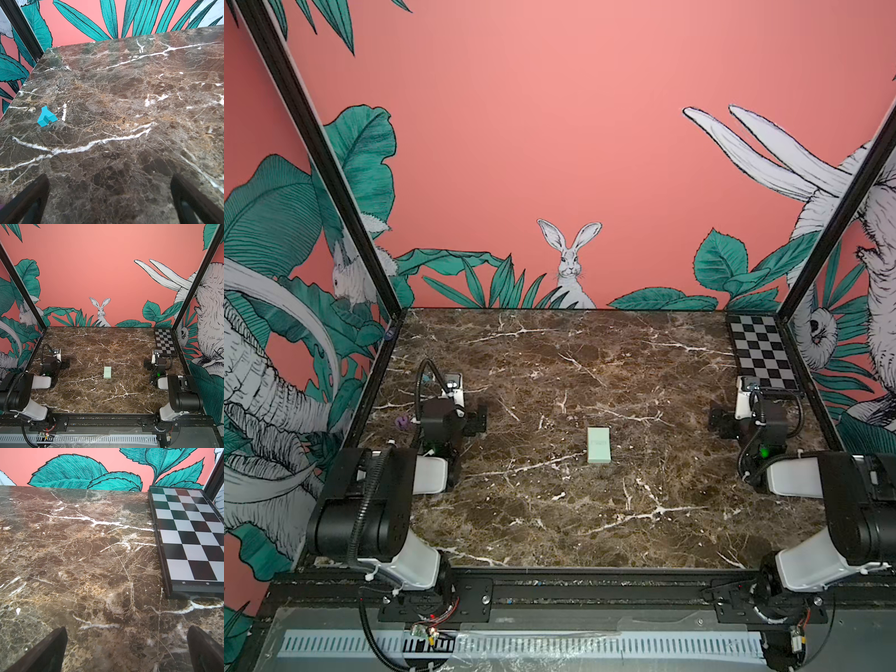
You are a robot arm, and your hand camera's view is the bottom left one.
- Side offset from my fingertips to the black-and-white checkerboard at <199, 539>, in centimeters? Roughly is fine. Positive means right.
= 12
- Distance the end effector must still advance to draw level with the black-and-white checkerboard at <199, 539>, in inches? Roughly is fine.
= 5
